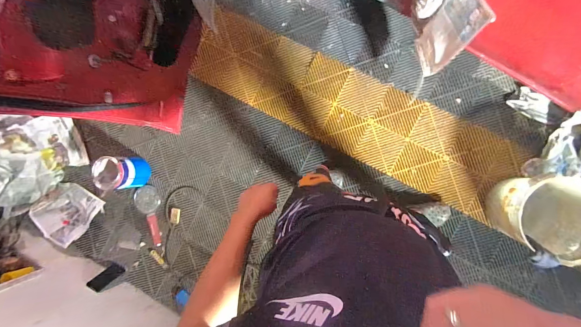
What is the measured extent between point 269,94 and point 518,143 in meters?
1.164

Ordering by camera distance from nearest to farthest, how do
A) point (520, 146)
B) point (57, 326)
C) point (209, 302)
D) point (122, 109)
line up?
point (209, 302) < point (122, 109) < point (57, 326) < point (520, 146)

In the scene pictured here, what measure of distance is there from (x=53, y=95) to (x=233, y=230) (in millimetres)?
555

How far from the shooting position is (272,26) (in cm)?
135.2

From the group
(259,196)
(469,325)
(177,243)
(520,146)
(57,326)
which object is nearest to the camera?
(469,325)

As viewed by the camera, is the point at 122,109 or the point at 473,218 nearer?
the point at 122,109

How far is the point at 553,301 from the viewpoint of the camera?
1.105m

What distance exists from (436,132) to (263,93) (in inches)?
34.03

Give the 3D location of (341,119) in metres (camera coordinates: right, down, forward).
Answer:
(0.250, -0.214, 1.333)

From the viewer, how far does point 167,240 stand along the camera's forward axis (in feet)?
4.699

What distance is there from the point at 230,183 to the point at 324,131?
0.549 metres

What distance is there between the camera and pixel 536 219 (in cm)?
111.0

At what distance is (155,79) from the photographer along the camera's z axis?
0.923 meters

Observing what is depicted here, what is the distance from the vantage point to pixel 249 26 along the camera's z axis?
1357 mm

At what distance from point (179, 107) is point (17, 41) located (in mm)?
547

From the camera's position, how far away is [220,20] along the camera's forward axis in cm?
134.8

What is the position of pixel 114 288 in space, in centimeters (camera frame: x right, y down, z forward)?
(-84.2, 59.9, 137.1)

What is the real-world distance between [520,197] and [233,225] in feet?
3.377

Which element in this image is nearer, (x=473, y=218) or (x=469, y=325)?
(x=469, y=325)

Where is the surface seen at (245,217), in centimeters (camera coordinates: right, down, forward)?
(-9.0, 10.8, 55.9)

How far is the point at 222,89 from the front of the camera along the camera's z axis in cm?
141.4

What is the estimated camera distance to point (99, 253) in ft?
4.791

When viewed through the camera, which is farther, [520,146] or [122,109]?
[520,146]
